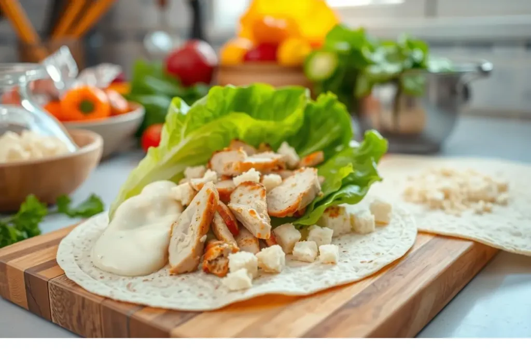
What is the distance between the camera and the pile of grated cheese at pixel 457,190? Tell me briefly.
Approximately 857 millimetres.
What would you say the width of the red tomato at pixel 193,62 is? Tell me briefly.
Just about 77 millimetres.
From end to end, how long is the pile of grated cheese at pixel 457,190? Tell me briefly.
Somewhere around 106 millimetres.
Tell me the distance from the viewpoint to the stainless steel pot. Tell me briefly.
Somewhere near 1057 millimetres.
